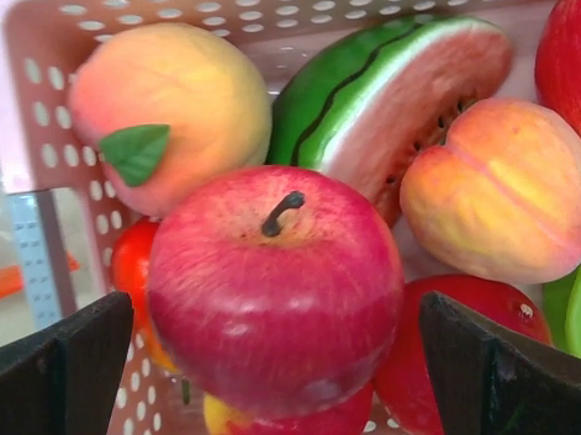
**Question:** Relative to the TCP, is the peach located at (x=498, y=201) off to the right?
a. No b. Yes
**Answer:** b.

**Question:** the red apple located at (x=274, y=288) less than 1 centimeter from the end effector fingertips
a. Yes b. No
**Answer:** b.

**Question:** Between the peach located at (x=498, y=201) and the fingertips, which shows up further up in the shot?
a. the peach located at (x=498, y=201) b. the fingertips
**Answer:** a.

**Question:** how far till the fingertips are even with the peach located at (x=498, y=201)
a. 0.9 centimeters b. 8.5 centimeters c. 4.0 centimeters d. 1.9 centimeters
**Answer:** c.

